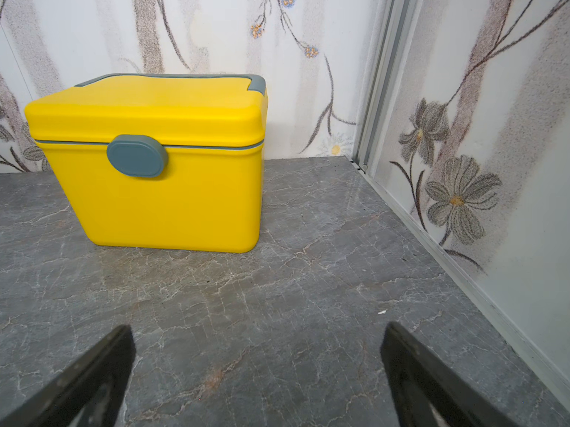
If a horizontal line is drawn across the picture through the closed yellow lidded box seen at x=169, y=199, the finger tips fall below it.
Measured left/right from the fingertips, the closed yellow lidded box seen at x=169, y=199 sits 8.1 centimeters left.
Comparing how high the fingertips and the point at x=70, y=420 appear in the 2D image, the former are higher.
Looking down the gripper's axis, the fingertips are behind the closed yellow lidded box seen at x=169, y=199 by 14.8 centimeters.
